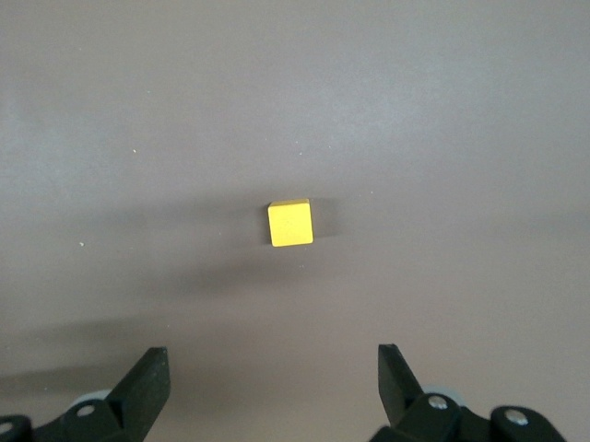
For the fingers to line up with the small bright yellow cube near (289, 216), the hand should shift 0.4 cm to the right.
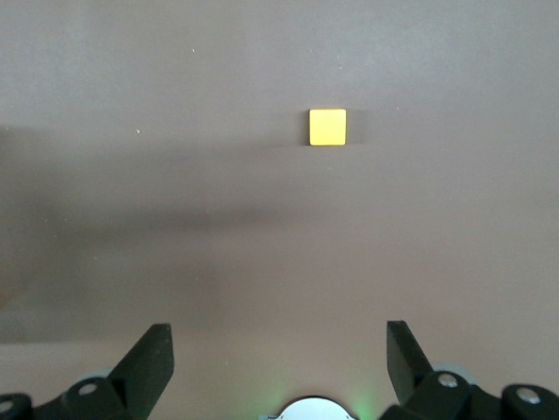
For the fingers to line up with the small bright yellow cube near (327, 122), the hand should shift 4.8 cm to the right.
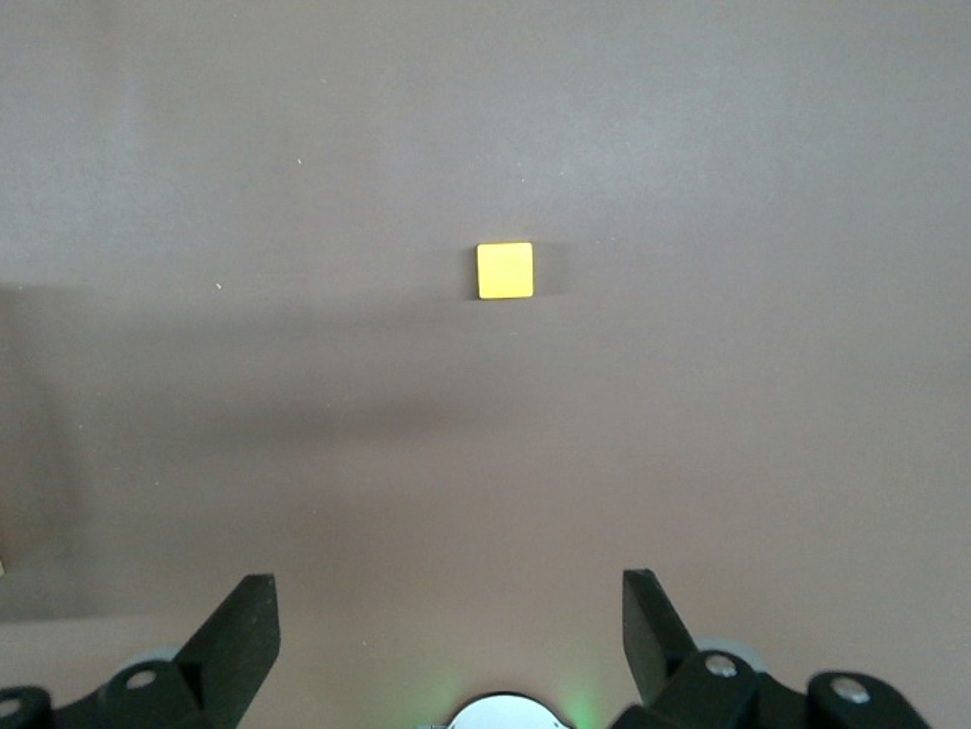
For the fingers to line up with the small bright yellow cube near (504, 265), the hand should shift 2.9 cm to the right.
